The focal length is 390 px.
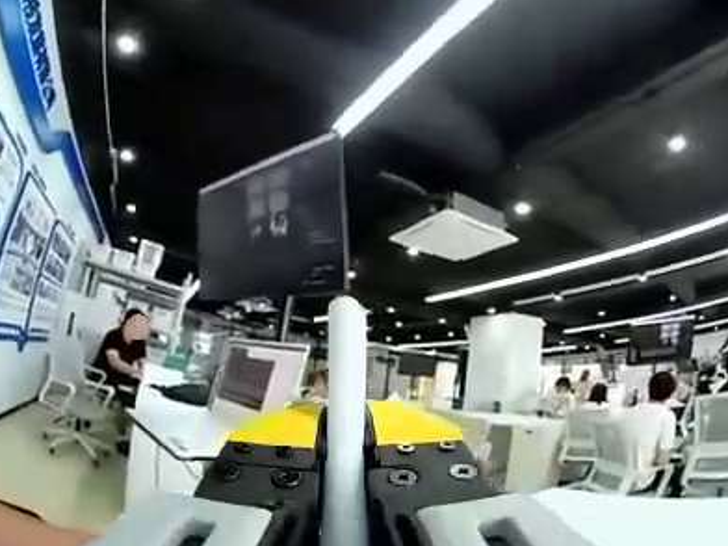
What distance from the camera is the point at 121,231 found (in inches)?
192.54

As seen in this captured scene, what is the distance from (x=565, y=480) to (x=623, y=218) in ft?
8.519

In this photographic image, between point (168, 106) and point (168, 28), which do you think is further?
point (168, 106)

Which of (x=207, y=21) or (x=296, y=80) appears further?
(x=296, y=80)

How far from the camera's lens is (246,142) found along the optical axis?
3008 millimetres

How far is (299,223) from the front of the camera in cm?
85.6

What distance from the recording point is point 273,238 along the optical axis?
2.974 feet

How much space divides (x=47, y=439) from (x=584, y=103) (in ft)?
15.050

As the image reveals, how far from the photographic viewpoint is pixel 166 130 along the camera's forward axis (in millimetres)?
2928

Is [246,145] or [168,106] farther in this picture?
[246,145]

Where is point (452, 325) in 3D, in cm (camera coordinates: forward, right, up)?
(557.8, 128.0, -78.3)

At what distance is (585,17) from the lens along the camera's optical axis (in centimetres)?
160.3

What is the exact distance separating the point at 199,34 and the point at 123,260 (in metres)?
3.171

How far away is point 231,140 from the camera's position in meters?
3.012

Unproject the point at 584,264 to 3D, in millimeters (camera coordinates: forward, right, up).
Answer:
(3969, 2507, 35)

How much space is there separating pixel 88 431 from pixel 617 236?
5.361 metres

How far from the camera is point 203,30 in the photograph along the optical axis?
195.1cm

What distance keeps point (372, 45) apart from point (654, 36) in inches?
71.35

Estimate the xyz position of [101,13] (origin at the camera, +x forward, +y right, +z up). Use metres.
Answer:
(1.585, -1.602, 1.535)

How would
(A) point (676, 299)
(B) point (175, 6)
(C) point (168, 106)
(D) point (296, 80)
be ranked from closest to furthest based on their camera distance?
(B) point (175, 6) → (D) point (296, 80) → (C) point (168, 106) → (A) point (676, 299)

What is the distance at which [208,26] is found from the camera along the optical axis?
1931 mm

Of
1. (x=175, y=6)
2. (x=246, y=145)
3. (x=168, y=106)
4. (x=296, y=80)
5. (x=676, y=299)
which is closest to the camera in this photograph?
(x=175, y=6)

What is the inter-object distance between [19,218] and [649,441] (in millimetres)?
4177
